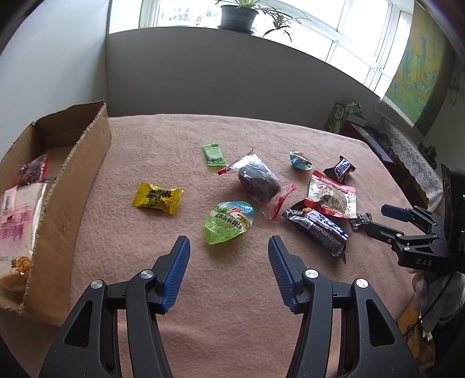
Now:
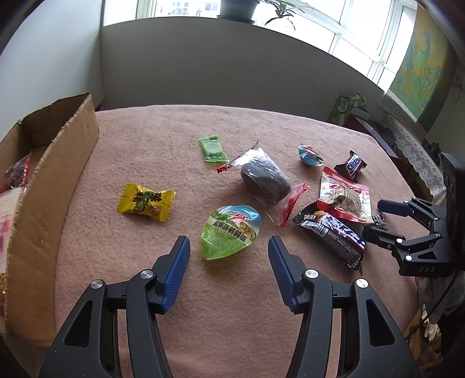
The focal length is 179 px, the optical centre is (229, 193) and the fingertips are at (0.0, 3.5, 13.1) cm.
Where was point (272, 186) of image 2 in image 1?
[264, 186]
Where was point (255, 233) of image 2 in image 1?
[249, 224]
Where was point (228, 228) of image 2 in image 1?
[227, 218]
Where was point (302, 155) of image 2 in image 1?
[292, 161]
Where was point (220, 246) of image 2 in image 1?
[220, 233]
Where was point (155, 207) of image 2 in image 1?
[165, 202]
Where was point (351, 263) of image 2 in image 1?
[334, 252]
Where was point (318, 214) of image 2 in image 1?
[305, 210]
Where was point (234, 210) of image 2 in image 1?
[232, 205]
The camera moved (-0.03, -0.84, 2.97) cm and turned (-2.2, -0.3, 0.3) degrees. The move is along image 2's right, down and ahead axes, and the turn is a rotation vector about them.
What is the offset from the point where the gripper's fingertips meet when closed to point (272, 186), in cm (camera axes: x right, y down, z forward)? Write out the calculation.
Match in image 1: (264, 186)
Lens distortion: small
Corrected for the turn = (264, 186) rotated by (2.2, 0.3, -0.3) degrees = (265, 179)
Parallax in x = 265 - 272 = -7 px, too small to triangulate
Estimated depth ≈ 15.1 cm
Right of the camera = (x - centre x) * depth / focal length = (272 - 229) * 15.1 / 179 = 3.6 cm
Down from the camera = (y - centre y) * depth / focal length = (186 - 193) * 15.1 / 179 = -0.6 cm
From the fingertips = (right, down, depth) - fingertips = (3.6, -0.6, 15.1) - (0.0, 3.5, 13.1) = (3.6, -4.1, 2.0) cm
Is that point where the fingertips would close? no
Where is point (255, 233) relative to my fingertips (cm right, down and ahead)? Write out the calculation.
Match in image 1: (249, 224)
Lens distortion: small
Corrected for the turn = (249, 224) rotated by (2.2, 0.3, -0.3) degrees = (250, 217)
Parallax in y = 217 - 233 = -16 px
Pixels from centre = 217 - 193 = 24 px
Depth = (focal length * move down - pixels from centre * move ahead) / parallax = (179 * (-0.84) - 24 * 2.97) / (-16) = (-150.36 - 71.28) / (-16) = -221.64 / (-16) = 13.9 cm
Right of the camera ≈ 2.1 cm
Down from the camera ≈ 3.2 cm
From the fingertips = (right, down, depth) - fingertips = (2.1, 3.2, 13.9) - (0.0, 3.5, 13.1) = (2.1, -0.3, 0.8) cm
Is that point where the fingertips would close? maybe
